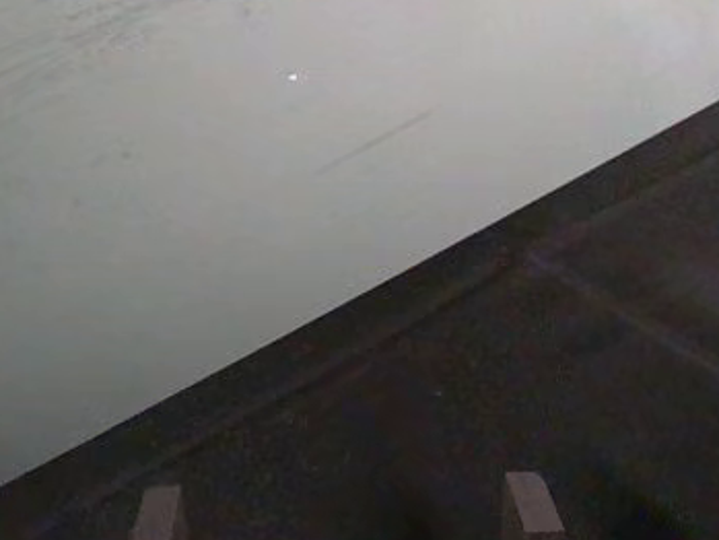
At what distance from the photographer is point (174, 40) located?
65.2 cm

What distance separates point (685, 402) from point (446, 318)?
0.389 feet

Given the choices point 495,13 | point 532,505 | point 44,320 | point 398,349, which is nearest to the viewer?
point 532,505

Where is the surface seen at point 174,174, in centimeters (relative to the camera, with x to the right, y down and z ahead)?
(-16.2, -8.4, 69.6)

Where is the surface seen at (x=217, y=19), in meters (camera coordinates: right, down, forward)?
(-0.119, -0.209, 0.658)

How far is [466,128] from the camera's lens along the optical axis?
0.791 m

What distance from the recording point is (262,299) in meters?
0.777

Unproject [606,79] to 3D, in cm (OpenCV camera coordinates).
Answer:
(25.3, -19.7, 83.4)

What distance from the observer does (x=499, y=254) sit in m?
0.432

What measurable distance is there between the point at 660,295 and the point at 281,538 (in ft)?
0.642

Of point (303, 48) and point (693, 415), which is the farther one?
point (303, 48)

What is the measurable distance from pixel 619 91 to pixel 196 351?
1.653ft

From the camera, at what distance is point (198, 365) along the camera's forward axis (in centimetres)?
77.9

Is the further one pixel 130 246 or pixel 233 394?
pixel 130 246

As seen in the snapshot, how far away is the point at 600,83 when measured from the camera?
834 mm

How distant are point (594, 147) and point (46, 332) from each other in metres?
0.576

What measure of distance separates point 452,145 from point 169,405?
455 millimetres

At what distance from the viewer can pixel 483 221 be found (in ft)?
2.762

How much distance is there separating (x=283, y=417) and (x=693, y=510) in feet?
0.585

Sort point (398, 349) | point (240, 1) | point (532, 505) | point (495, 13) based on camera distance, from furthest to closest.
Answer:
point (495, 13) → point (240, 1) → point (398, 349) → point (532, 505)

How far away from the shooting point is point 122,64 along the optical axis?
2.111 feet

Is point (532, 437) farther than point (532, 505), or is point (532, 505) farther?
point (532, 437)

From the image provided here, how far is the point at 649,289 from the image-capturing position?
1.242ft
